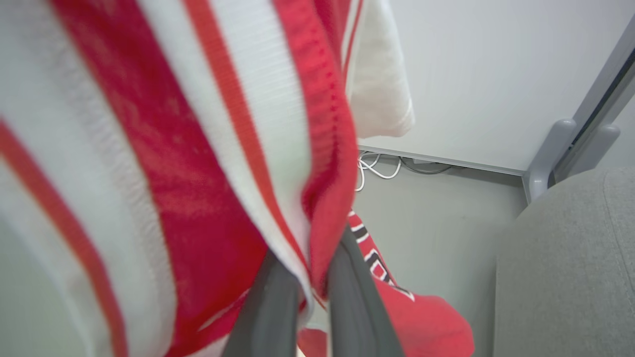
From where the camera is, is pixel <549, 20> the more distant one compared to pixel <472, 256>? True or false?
false
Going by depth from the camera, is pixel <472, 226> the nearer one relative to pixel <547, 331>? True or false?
false
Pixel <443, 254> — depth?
around 56.5 cm
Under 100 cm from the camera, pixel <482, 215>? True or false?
true
